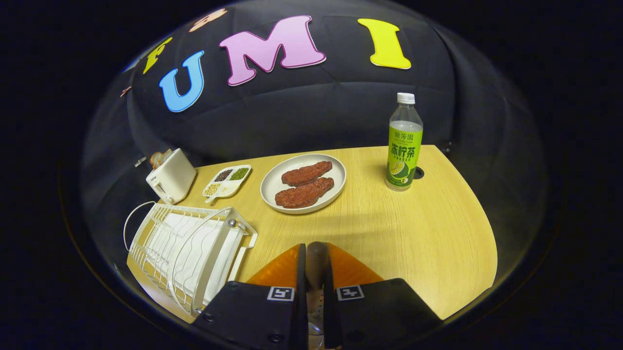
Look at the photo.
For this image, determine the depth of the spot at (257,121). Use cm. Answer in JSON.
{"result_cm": 51.6}
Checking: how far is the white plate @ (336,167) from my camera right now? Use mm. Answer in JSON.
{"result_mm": 373}
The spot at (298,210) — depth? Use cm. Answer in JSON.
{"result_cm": 28.6}
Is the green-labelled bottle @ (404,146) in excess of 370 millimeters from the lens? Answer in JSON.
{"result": false}
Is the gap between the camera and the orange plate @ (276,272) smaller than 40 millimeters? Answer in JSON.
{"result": false}
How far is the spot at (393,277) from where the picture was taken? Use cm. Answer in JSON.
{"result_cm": 16.7}
